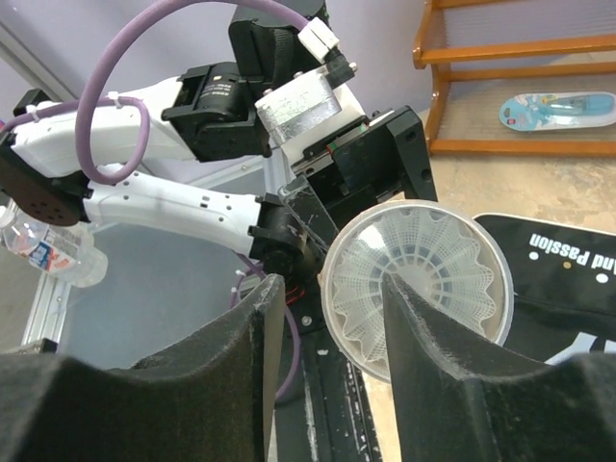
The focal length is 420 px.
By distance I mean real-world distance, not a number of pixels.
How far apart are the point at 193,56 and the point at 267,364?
0.65m

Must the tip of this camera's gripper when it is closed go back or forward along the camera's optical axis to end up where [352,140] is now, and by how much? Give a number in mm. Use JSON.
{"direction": "forward", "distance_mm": 127}

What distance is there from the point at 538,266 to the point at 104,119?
0.50m

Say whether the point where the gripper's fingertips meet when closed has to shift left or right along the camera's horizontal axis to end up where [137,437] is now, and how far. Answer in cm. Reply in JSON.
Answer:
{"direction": "left", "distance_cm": 2.9}

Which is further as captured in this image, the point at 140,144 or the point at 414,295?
the point at 140,144

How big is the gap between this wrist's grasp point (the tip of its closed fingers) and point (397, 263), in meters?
0.03

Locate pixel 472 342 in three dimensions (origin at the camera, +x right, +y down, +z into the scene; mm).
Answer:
(33, 23, 82)

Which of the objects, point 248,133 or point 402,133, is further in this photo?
point 248,133

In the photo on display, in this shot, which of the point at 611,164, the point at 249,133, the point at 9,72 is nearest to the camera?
the point at 249,133

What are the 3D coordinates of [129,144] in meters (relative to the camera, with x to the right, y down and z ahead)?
(-0.164, -0.079, 0.398)

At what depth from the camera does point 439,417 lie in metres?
0.07

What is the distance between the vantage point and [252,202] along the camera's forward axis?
52.7 cm

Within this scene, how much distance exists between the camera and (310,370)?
21.51 inches

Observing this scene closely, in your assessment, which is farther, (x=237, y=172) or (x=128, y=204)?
(x=237, y=172)

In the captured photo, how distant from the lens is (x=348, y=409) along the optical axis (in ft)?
1.65

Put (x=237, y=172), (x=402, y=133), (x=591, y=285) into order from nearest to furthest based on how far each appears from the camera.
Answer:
(x=402, y=133), (x=591, y=285), (x=237, y=172)

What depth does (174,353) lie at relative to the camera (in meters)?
0.08

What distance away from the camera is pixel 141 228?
0.84 metres

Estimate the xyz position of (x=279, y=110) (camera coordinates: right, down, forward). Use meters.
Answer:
(-0.016, -0.068, 0.240)

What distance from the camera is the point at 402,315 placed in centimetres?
10.3

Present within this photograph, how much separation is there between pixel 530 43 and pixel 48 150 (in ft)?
1.83

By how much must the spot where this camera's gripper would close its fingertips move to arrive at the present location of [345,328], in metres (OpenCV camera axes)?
(0.005, 0.019, 0.008)

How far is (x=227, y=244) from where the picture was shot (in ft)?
1.73

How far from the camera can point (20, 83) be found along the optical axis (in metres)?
0.65

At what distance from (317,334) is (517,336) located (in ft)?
0.83

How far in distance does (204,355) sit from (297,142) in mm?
215

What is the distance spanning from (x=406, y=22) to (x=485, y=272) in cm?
61.2
